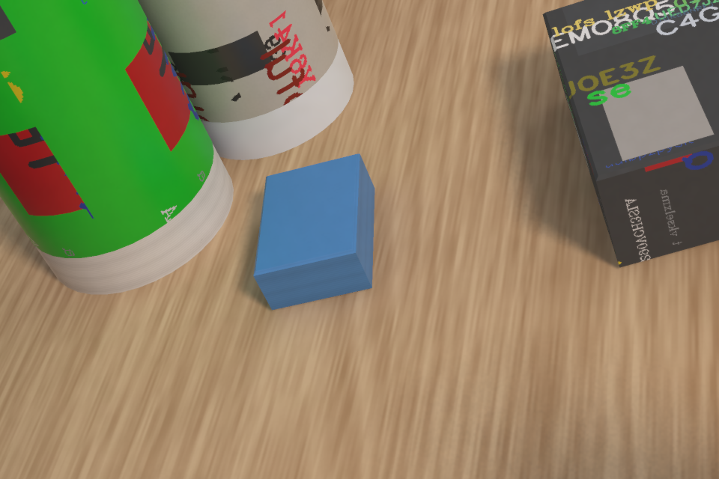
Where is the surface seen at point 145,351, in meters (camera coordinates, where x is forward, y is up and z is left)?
(0.330, -0.030, 0.057)

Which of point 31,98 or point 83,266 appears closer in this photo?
point 31,98

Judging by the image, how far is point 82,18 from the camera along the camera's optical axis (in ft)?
1.002

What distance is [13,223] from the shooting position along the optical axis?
1.297 ft

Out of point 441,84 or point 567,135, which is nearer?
point 567,135

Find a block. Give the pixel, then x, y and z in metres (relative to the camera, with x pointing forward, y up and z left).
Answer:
[316, 233], at (0.319, 0.002, 0.011)

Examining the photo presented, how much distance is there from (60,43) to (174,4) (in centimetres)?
4.7

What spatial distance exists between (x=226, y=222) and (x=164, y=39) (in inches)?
2.16

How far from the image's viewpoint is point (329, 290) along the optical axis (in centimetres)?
31.9

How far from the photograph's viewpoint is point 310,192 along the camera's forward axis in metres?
0.332

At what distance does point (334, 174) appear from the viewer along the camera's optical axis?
33.4 centimetres

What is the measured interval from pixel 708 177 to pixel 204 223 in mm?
142

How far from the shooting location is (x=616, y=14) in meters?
0.319

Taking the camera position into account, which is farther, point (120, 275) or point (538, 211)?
point (120, 275)

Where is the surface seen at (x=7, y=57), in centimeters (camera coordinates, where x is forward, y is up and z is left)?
(30.0, 4.4, 8.4)

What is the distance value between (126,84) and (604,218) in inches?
4.94

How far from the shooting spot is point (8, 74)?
0.303 m

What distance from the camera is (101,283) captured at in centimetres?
35.0
